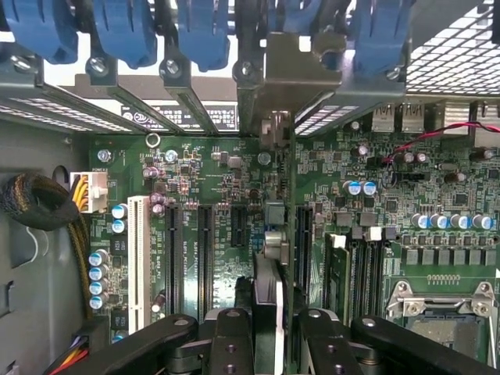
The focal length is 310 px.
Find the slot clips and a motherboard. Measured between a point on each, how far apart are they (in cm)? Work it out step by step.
Slot clips: pixel (125, 31), depth: about 7.0 cm
Motherboard: pixel (235, 180), depth: about 19.5 cm
Gap in the image plane: about 3.6 cm
Depth gap = 19.5 - 7.0 = 12.5 cm
Total distance = sqrt(gap in the image plane^2 + depth gap^2) = sqrt(3.6^2 + 12.5^2) = 13.0 cm
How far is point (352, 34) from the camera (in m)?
0.07
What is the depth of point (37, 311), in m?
0.16
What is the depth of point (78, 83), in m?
0.20
